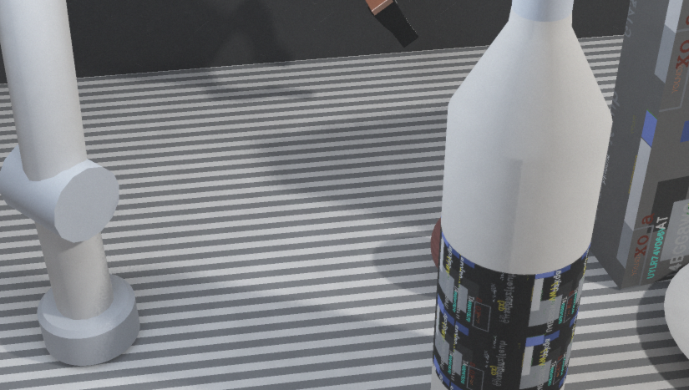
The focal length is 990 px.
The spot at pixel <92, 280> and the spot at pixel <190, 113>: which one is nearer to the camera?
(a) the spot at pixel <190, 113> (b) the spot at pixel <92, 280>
(b)

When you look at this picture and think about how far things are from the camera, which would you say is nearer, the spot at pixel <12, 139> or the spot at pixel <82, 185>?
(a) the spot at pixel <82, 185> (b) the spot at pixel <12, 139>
(a)

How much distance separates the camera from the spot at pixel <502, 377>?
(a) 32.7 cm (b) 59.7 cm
(b)

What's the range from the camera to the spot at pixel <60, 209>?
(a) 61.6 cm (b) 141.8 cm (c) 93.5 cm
(a)

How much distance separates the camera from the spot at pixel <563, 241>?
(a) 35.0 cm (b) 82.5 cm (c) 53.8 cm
(c)

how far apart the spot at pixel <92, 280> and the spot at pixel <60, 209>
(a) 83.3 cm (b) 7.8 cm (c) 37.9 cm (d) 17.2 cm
(b)

